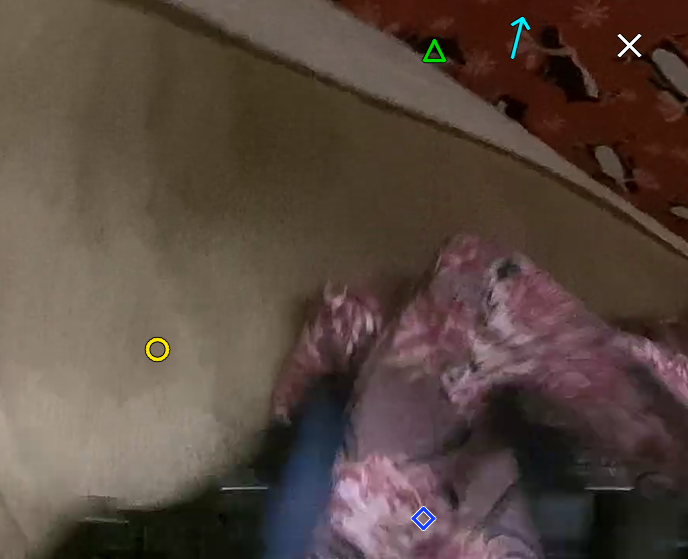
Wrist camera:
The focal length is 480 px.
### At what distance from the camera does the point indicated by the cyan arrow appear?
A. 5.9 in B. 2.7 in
A. 5.9 in

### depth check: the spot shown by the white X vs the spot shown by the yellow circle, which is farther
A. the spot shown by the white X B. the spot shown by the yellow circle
A. the spot shown by the white X

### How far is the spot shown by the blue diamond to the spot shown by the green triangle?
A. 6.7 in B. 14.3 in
A. 6.7 in

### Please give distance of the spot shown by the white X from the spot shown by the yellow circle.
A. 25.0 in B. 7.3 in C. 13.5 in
B. 7.3 in

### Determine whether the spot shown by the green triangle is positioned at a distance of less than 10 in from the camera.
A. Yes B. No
A. Yes

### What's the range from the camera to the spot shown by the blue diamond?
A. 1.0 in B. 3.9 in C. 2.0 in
B. 3.9 in

